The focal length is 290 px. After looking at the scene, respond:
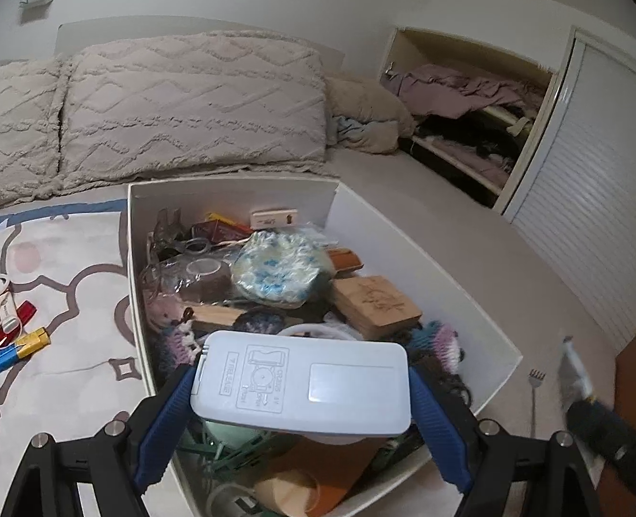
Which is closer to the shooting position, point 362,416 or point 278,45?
point 362,416

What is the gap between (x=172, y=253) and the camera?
0.241 metres

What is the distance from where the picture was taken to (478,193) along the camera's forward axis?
3.236 feet

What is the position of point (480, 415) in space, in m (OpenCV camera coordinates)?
(0.199, 0.180, 0.275)

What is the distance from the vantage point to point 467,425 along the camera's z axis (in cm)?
6.8

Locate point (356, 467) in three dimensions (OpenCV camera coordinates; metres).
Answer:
(0.024, 0.118, 0.136)

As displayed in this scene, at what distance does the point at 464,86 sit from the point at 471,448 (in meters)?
1.330

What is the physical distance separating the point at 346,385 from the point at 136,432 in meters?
0.072

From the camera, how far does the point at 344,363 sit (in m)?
0.102

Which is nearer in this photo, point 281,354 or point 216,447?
point 281,354

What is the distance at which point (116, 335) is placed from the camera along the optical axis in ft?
0.737

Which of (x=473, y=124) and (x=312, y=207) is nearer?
(x=312, y=207)

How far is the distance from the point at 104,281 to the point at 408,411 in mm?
324

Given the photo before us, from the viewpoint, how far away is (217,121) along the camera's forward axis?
1.879 ft

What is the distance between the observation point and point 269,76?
0.628m

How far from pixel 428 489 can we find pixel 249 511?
0.159 meters

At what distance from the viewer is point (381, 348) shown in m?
0.107
